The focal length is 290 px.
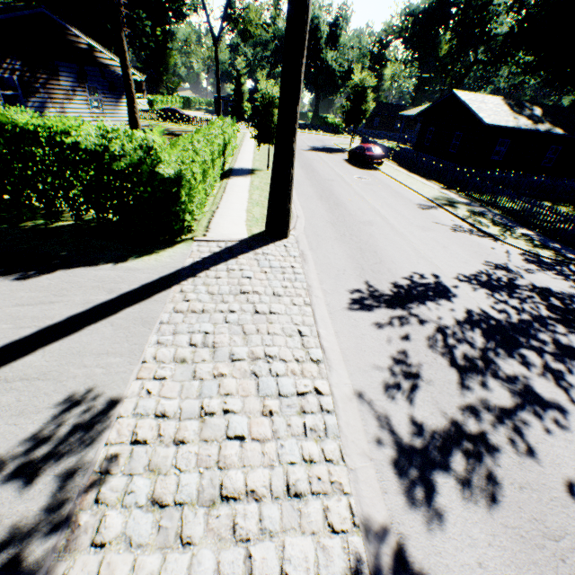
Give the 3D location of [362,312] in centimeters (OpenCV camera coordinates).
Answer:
(179, 59, 686)

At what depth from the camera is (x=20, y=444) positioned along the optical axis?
3.63 meters

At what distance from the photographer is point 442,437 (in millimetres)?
4352

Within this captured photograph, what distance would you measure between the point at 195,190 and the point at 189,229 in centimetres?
130

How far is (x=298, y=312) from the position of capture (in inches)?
258

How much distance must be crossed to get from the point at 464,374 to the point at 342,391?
258 cm

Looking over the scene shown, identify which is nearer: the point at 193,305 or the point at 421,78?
the point at 193,305

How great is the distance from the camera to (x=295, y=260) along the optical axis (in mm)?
8648

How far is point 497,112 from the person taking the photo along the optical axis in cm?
2419

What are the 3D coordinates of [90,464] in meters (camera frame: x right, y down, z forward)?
(-2.43, 2.17, 3.54)

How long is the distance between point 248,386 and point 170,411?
119cm

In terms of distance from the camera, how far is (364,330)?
6.30 meters

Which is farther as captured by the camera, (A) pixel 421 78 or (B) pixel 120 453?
(A) pixel 421 78

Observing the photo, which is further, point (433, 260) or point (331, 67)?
point (331, 67)

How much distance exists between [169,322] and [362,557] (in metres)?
4.75

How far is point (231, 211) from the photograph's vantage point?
1152cm

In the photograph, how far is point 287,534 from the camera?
3137 mm

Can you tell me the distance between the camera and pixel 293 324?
6129 mm

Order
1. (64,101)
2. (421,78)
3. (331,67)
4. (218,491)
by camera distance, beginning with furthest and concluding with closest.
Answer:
1. (421,78)
2. (331,67)
3. (64,101)
4. (218,491)

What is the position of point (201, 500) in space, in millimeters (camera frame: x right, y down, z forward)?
(-984, 2448, 3299)

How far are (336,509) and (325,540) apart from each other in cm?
33

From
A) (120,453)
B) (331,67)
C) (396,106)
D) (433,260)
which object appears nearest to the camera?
(120,453)

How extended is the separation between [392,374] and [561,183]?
27270 mm
